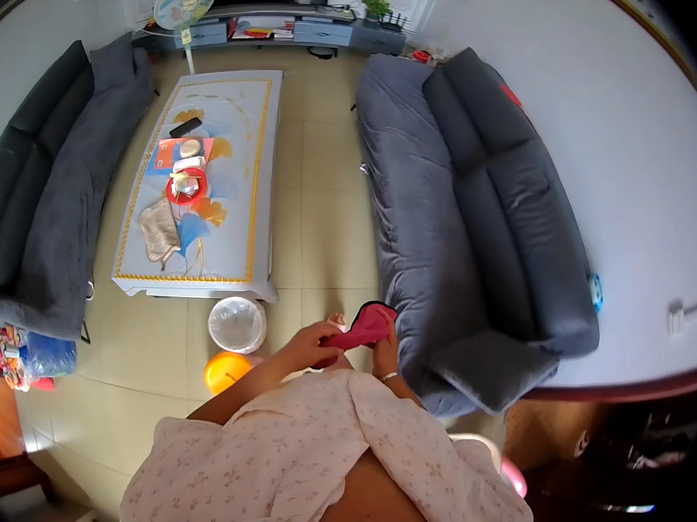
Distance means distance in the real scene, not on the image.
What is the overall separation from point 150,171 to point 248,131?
0.50m

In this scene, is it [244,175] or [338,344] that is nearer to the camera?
[338,344]

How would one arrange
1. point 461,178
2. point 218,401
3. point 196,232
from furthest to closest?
point 461,178
point 196,232
point 218,401

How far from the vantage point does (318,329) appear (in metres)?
0.47

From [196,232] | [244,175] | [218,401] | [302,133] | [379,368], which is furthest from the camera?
[302,133]

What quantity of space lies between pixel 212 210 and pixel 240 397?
79.3 cm

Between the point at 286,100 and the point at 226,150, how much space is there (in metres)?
1.04

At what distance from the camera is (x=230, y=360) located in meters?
0.99

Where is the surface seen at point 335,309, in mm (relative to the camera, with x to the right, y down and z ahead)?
(-62, 248, 1349)

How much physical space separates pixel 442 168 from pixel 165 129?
1.49 metres

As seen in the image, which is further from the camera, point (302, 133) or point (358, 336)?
point (302, 133)

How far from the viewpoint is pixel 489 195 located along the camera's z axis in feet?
3.64

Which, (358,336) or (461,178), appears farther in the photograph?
(461,178)

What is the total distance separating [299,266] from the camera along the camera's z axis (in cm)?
143.2

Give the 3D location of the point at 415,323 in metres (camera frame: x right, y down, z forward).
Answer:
(0.271, 0.251, 1.046)

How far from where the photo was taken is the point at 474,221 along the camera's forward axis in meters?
1.16

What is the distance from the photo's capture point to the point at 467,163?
1.24 meters

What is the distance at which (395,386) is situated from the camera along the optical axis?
46.6 cm

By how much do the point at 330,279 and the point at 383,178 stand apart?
59.5 centimetres

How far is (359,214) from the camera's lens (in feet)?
5.28

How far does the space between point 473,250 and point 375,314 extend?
30.47 inches

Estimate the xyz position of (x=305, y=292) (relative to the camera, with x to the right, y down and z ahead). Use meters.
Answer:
(-0.219, 0.161, 1.371)

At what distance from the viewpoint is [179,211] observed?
2.954ft
